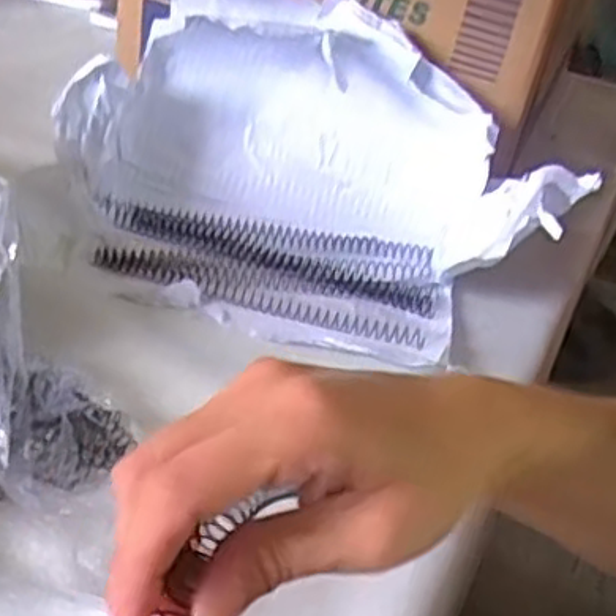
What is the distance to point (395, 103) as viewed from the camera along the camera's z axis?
646 mm

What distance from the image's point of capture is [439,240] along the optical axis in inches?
25.84

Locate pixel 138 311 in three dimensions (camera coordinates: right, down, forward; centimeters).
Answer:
(-10.9, 0.3, 56.0)

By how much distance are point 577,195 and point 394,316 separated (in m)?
0.135

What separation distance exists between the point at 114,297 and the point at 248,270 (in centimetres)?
9.3

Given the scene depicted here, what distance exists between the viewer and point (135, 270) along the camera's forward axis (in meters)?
0.586

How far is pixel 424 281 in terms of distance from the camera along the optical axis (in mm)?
611

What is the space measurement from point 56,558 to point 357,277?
0.959ft

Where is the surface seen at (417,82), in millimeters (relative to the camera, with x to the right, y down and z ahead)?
(75, -155, 634)

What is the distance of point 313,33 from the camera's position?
612 mm

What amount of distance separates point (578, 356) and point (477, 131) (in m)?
1.547

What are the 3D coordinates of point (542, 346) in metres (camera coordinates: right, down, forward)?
(0.159, 0.028, 0.617)

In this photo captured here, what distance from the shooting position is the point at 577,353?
6.788 ft

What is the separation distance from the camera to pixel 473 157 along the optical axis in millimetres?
631

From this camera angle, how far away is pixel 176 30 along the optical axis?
2.035 feet

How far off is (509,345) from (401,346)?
0.310 feet

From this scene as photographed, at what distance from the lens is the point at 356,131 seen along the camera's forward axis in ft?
2.190

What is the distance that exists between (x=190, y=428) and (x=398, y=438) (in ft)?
0.182
